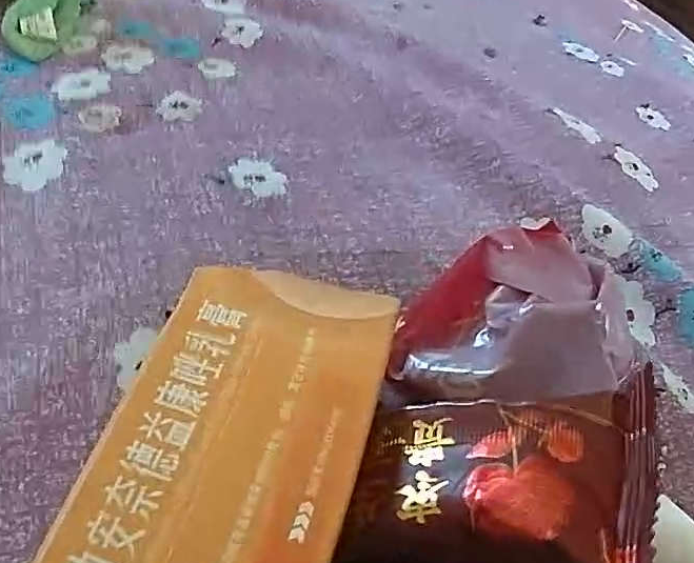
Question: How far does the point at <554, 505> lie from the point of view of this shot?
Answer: 10.1 centimeters

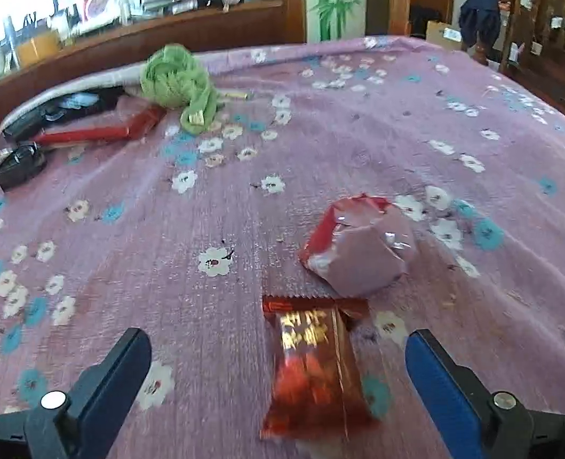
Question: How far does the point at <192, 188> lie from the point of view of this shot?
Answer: 25.1 centimeters

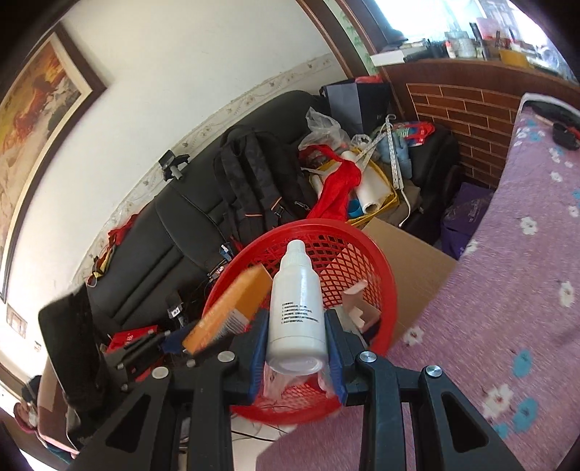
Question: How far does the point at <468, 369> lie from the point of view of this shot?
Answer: 10.6 centimeters

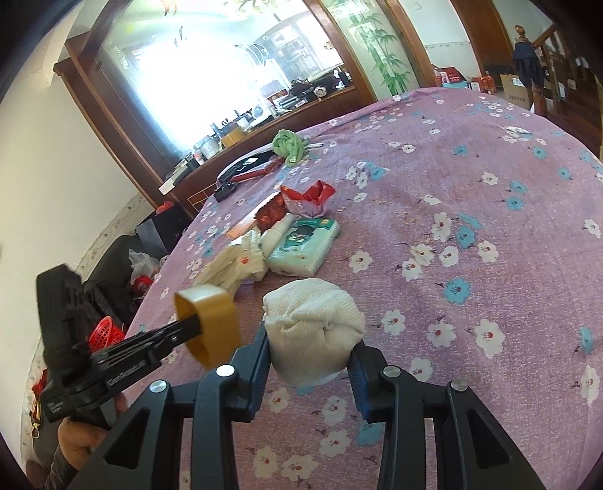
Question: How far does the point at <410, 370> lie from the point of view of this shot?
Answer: 12.6 centimeters

